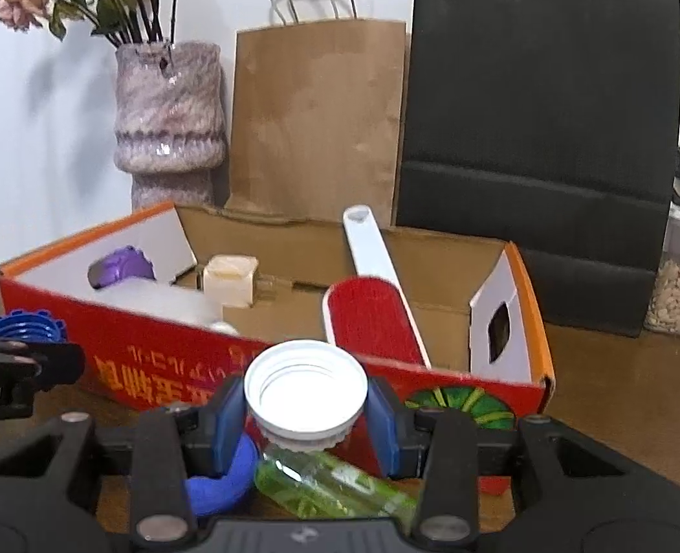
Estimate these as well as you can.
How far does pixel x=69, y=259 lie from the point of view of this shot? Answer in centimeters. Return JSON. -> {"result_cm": 32.4}
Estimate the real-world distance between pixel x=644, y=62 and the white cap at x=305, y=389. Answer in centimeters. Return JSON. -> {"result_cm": 39.7}
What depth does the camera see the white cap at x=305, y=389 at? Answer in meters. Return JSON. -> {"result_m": 0.145}
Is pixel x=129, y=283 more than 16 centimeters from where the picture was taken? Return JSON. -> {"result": true}
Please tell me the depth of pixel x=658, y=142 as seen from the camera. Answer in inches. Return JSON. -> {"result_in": 13.5}
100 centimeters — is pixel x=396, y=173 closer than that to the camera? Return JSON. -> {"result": true}
